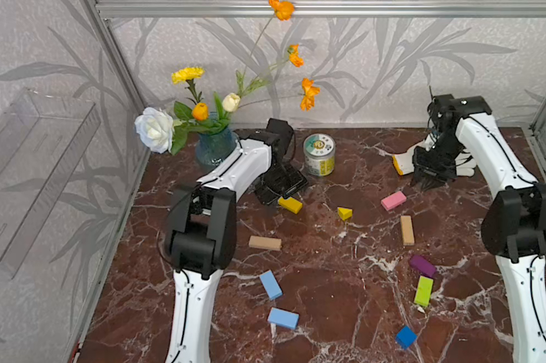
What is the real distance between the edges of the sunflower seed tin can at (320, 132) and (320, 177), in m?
0.12
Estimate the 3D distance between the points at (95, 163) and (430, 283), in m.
0.85
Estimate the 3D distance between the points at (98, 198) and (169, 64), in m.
0.40
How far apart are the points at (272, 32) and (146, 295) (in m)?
0.69
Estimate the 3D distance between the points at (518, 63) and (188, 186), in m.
0.94
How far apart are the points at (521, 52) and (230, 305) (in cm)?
97.3
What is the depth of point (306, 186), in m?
0.95
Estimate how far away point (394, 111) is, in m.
1.25
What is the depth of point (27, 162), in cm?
77.9
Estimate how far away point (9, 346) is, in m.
0.73
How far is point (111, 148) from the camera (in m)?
1.08
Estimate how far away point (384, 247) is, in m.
0.98
